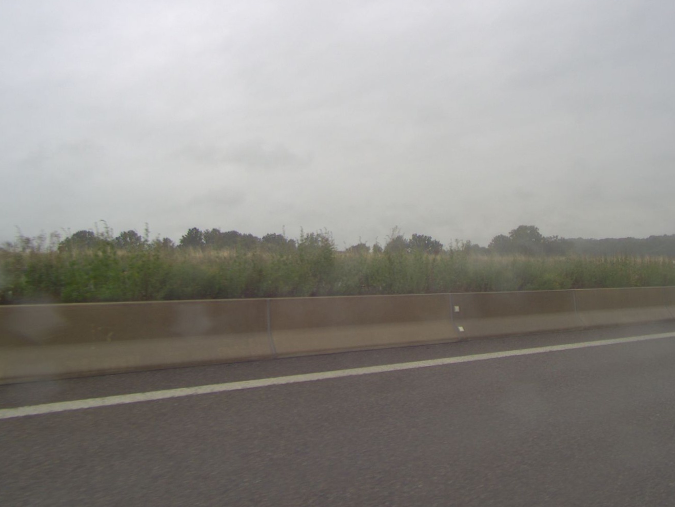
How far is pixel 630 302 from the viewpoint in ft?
39.0

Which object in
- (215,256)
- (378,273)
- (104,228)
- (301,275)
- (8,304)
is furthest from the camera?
(378,273)

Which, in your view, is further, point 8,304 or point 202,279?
point 202,279

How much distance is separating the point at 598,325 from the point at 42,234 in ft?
33.7

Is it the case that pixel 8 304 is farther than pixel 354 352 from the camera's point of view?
No

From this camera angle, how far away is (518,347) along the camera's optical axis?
26.4 ft

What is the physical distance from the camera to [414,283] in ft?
30.1

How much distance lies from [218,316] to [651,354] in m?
6.46

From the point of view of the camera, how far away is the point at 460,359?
708cm

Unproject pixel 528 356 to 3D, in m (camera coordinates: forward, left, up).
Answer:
(7.42, -2.77, -1.44)

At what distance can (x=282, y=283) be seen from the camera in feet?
26.6

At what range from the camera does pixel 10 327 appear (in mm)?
5598

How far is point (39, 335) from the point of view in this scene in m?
5.73

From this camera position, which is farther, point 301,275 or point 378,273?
point 378,273

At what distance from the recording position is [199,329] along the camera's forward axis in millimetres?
6691

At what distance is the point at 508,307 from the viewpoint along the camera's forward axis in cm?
981

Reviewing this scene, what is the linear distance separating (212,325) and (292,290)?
1577 mm

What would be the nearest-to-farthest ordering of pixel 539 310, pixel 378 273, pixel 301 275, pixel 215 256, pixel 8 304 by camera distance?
pixel 8 304, pixel 215 256, pixel 301 275, pixel 378 273, pixel 539 310

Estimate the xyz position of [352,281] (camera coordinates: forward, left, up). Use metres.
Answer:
(8.92, -0.26, -0.48)

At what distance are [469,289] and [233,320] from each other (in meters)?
4.50

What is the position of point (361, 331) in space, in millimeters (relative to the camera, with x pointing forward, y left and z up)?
(7883, -365, -1159)

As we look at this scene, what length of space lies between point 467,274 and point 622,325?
3544mm

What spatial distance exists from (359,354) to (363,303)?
913 mm
